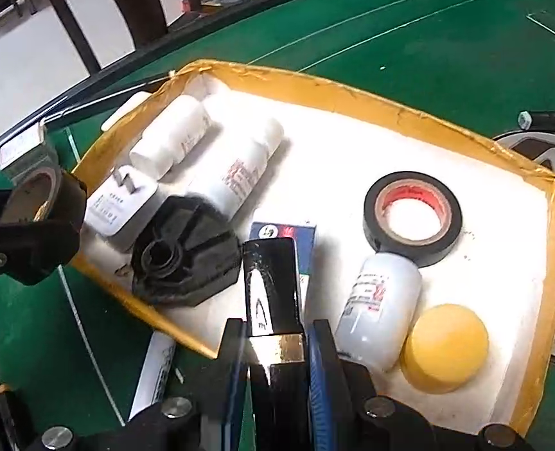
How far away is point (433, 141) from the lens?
0.249m

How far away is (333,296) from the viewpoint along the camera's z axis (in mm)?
214

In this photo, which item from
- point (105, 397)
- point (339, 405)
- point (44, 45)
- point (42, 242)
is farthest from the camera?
point (44, 45)

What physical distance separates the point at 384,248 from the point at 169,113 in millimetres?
176

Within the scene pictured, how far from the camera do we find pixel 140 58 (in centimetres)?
36.9

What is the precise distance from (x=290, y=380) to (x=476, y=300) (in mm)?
139

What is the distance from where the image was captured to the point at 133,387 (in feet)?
0.659

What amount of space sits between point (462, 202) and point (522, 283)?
65mm

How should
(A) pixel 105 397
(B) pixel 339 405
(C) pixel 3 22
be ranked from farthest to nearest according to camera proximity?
(C) pixel 3 22
(A) pixel 105 397
(B) pixel 339 405

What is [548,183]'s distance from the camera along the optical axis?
0.697ft

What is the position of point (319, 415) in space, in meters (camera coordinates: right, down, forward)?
(0.010, 0.044, 0.083)

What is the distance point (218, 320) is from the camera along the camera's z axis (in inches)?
8.48

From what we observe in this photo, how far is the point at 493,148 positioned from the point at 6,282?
14.16 inches

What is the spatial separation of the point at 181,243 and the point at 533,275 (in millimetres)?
209

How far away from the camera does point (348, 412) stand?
78mm

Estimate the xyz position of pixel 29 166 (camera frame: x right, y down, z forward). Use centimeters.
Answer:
(-21.4, -5.1, 29.1)

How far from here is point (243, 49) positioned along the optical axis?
36.7cm

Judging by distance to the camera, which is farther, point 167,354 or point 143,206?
point 143,206

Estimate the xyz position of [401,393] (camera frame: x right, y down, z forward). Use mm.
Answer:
(62, 84, 178)

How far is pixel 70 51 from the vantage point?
1969 millimetres

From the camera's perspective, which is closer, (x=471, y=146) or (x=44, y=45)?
(x=471, y=146)

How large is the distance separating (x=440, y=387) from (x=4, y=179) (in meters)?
0.387

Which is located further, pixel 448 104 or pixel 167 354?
pixel 448 104
